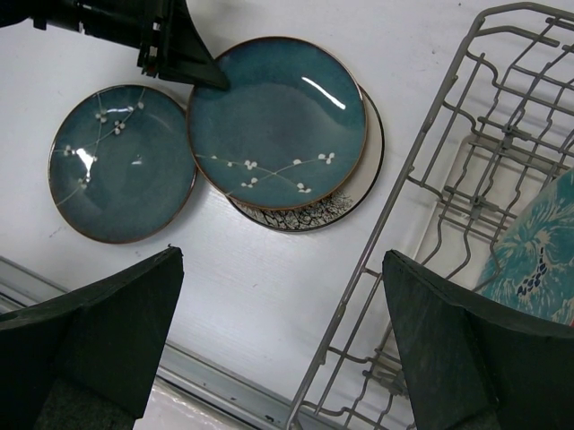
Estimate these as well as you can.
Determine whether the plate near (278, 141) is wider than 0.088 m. Yep
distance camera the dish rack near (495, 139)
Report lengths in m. 0.375
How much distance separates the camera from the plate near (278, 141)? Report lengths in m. 0.436
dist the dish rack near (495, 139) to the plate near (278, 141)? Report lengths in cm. 24.4
